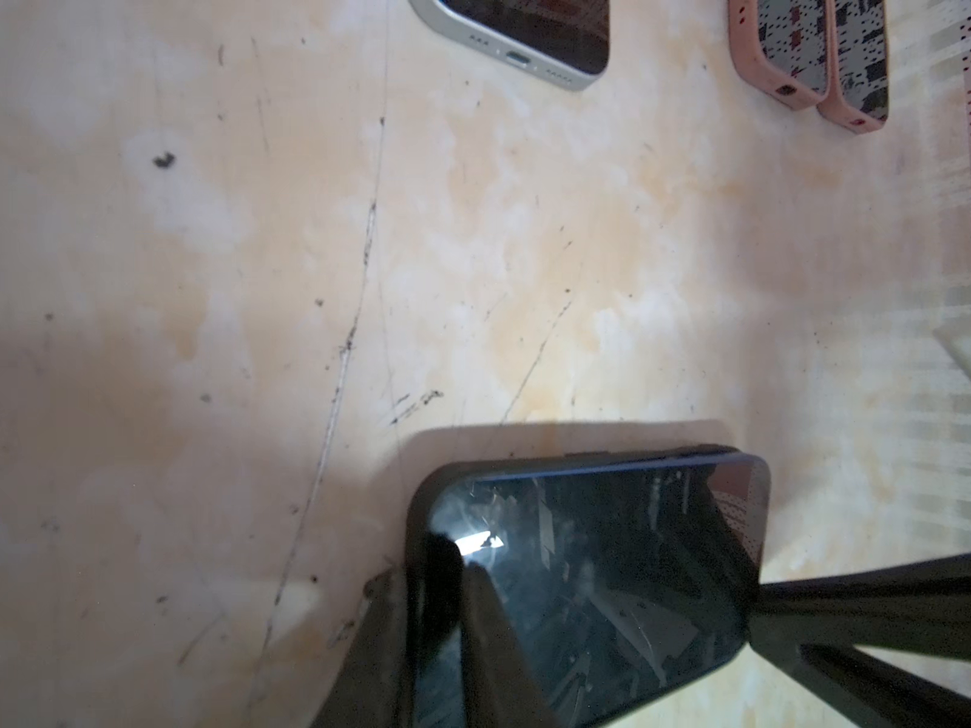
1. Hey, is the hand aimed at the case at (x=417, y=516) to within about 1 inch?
yes
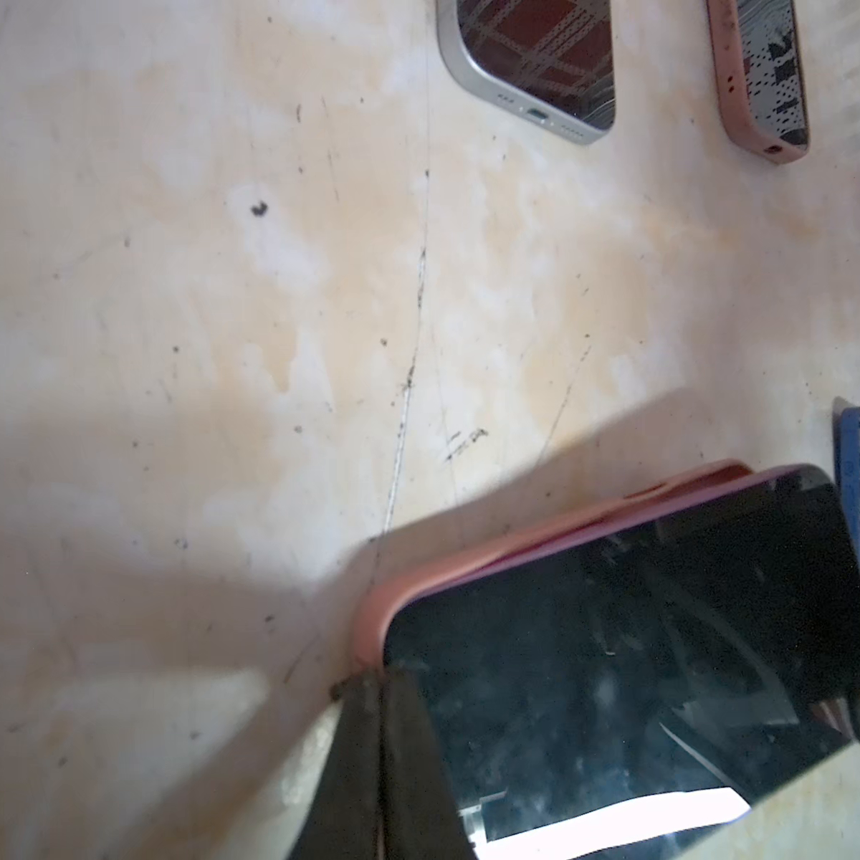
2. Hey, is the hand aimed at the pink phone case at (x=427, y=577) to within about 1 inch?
yes
